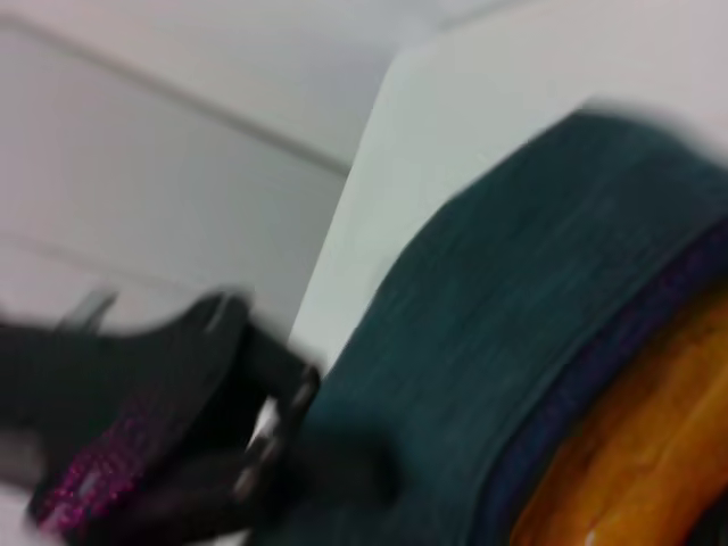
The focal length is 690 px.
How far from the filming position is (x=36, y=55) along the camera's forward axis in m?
0.999

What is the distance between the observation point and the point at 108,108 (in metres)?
1.051

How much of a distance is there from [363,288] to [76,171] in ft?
2.149

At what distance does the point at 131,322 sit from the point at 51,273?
0.484ft

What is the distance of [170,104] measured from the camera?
3.518ft

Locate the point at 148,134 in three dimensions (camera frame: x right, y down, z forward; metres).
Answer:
(-0.347, -0.218, 1.078)

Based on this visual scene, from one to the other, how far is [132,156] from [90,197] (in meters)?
0.092

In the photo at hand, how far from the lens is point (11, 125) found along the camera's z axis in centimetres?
102.2

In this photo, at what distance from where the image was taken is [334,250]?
700 millimetres

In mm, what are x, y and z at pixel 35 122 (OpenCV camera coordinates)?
(-497, -226, 1029)

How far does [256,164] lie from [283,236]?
134mm

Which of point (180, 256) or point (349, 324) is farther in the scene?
point (180, 256)

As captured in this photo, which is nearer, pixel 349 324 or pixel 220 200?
pixel 349 324

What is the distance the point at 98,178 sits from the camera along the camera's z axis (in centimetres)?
108.0

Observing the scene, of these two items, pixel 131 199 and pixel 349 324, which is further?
pixel 131 199

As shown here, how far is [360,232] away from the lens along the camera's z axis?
66.7cm

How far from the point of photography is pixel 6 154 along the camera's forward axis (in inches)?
40.61

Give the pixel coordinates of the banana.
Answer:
(638, 456)
